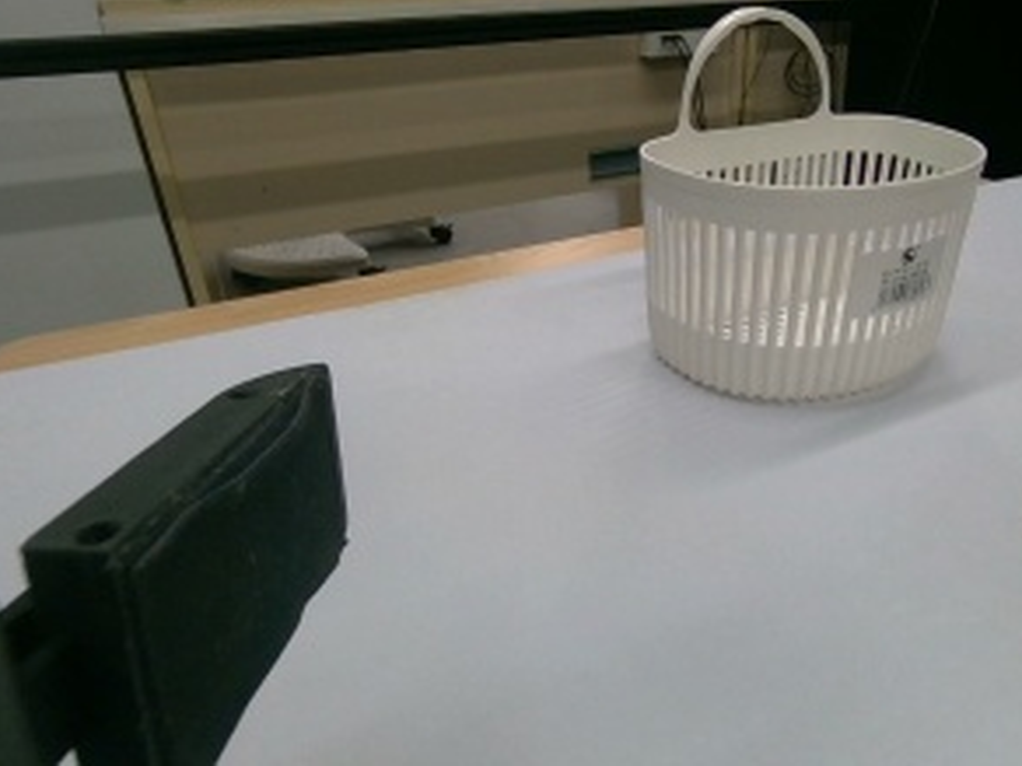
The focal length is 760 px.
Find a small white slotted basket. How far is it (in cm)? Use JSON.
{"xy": [806, 215], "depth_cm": 29.5}
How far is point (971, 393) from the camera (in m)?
0.348
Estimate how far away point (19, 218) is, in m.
1.182
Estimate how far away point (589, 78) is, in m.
1.552
